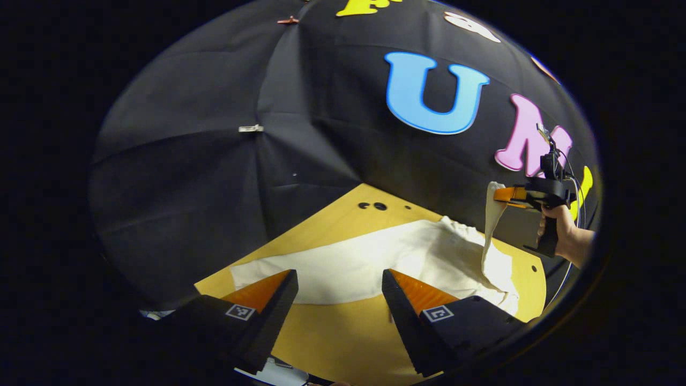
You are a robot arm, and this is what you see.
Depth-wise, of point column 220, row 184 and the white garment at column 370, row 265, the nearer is the white garment at column 370, row 265.
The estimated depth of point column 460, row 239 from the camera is 492 millimetres.
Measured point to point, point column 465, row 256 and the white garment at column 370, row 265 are 333 millimetres apart.
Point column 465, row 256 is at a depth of 415 millimetres.
